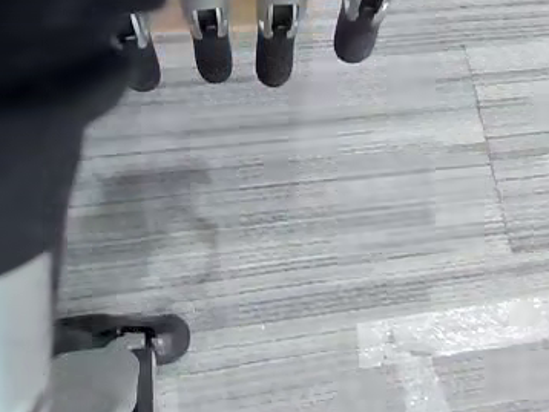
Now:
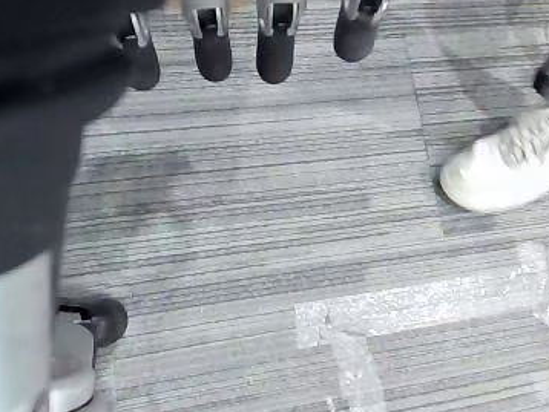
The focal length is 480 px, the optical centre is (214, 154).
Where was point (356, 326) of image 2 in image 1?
[421, 346]
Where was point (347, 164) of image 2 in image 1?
[408, 179]
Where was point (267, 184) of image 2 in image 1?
[326, 199]
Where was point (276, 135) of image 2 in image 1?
[334, 149]
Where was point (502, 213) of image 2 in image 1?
out of view
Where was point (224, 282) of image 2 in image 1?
[285, 299]
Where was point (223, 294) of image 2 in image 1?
[283, 311]
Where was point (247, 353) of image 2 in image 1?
[309, 371]
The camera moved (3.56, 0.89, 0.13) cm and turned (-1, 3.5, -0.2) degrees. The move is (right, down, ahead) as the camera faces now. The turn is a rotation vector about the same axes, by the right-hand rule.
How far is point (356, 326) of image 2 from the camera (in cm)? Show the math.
Match in image 1: (421, 346)
Lens distortion: small
Corrected for the turn = (421, 346) rotated by (1, -3.5, 0.2) degrees = (385, 333)
Parallax in x = 385 − 356 = 29 px
Pixels from centre = 385 − 214 = 171 px
Depth = (focal length × move right − pixels from centre × move ahead) / parallax = (480 × 3.56 − 171 × 0.13) / 29 = (1708.8 − 22.23) / 29 = 1686.57 / 29 = 58.2 cm
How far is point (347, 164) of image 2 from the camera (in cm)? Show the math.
Match in image 1: (408, 179)
Lens distortion: small
Corrected for the turn = (408, 179) rotated by (1, -3.5, 0.2) degrees = (374, 171)
Parallax in x = 374 − 347 = 27 px
Pixels from centre = 374 − 214 = 160 px
Depth = (focal length × move right − pixels from centre × move ahead) / parallax = (480 × 3.56 − 160 × 0.13) / 27 = (1708.8 − 20.8) / 27 = 1688 / 27 = 62.5 cm
